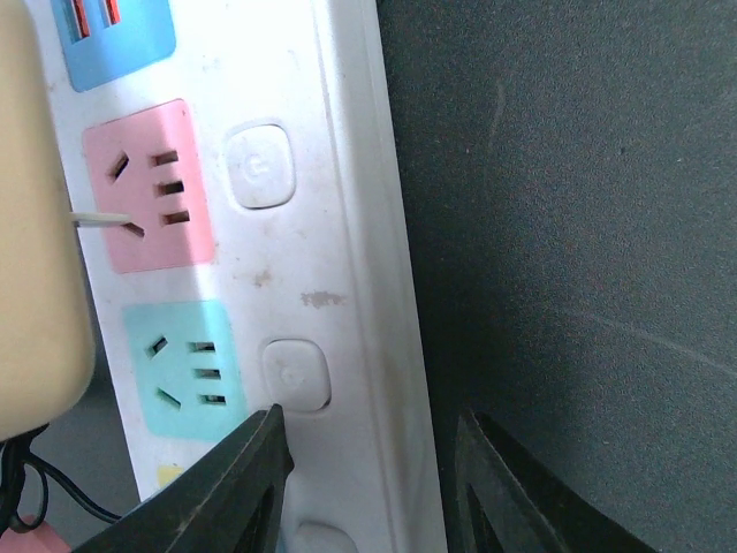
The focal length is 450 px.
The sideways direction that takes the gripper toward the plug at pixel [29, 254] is left.
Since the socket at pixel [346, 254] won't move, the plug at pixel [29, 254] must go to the right in the image to meet it.
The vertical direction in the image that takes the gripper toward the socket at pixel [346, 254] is up.
